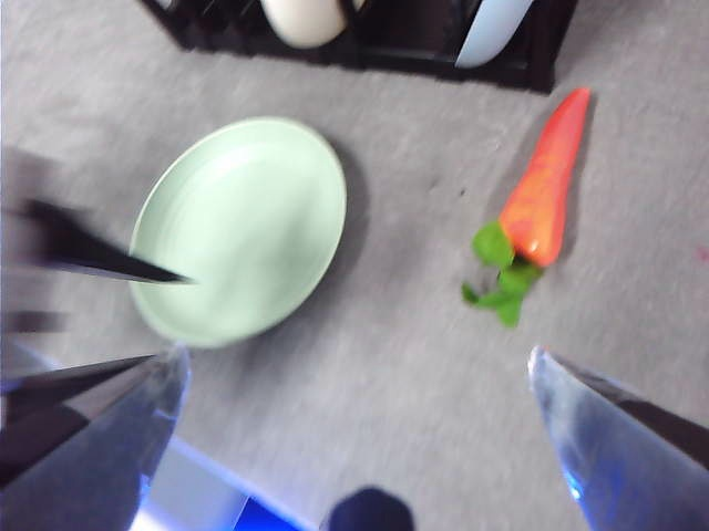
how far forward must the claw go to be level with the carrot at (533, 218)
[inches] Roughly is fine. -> 7 inches
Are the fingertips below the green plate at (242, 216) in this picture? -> yes
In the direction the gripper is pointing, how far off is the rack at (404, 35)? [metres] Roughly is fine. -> 0.37 metres
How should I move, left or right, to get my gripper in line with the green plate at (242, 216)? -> left
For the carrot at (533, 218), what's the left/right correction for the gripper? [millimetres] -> right 108 millimetres
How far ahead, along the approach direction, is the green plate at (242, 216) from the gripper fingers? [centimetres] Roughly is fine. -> 31 centimetres
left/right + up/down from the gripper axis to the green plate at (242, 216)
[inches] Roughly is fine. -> left 4 inches, then down 2 inches
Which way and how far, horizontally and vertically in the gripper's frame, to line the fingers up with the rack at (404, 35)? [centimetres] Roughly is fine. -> right 4 centimetres, then up 10 centimetres
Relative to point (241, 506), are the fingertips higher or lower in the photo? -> higher
